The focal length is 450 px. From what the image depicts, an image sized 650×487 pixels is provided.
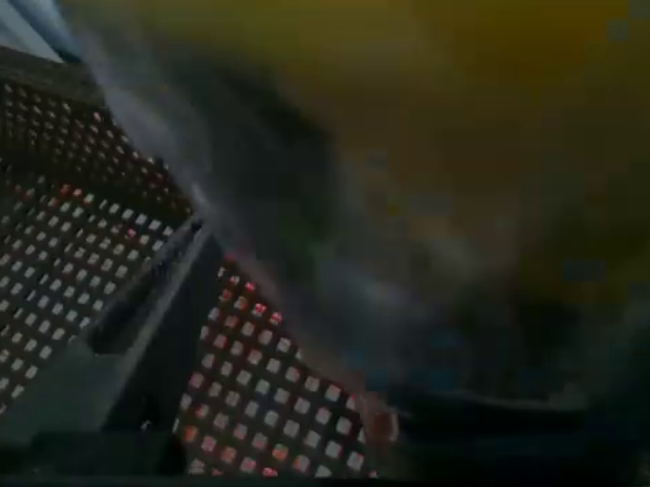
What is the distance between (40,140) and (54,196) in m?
0.037

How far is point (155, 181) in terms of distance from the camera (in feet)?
0.879

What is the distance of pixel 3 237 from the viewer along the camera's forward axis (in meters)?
0.303

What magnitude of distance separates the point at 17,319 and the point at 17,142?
115mm

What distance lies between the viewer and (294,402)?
220mm

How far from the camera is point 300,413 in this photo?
21.7 centimetres

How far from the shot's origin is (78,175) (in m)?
0.299

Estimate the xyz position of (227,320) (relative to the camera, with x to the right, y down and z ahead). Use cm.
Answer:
(-5.1, 4.2, 24.9)

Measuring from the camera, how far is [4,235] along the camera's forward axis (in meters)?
0.303

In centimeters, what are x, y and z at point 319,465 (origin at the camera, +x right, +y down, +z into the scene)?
(-0.2, 10.2, 20.6)

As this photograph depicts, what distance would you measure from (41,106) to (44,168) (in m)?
0.059

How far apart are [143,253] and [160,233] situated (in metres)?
0.016

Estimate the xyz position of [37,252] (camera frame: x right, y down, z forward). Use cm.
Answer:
(-17.5, 0.6, 29.2)

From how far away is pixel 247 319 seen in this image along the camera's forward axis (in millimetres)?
246

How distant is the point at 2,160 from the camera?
33.0cm

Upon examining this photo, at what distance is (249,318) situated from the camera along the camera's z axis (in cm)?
24.6

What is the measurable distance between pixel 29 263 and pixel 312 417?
20.1 cm

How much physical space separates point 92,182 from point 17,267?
0.067 metres
